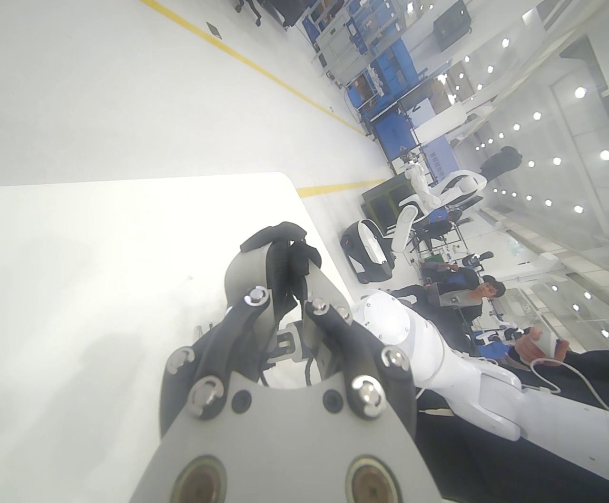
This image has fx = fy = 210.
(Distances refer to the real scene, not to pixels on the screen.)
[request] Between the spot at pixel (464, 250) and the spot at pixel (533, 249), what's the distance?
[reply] 1.7 metres
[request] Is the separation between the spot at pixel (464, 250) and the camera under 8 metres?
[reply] Yes
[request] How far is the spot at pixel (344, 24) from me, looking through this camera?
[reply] 4.3 metres
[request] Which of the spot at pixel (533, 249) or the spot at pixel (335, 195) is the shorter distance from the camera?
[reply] The spot at pixel (335, 195)
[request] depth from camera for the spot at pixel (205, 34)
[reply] 1.8 metres
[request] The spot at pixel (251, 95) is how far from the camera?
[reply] 2.1 metres
